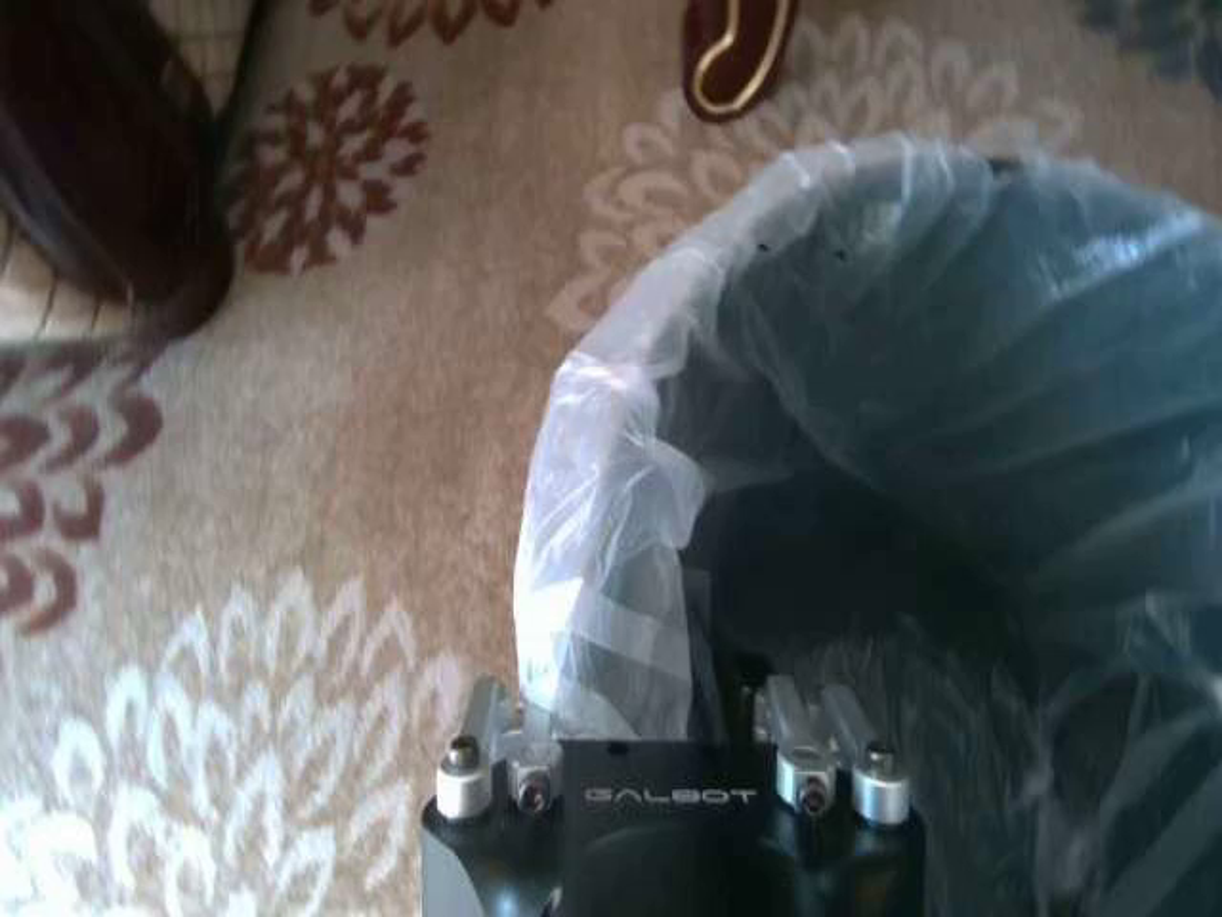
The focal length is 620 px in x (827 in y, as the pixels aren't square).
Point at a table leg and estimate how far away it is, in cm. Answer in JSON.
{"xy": [736, 50], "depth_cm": 54.1}
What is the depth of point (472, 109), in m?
0.619
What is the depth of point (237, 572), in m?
0.484
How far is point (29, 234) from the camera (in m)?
0.440
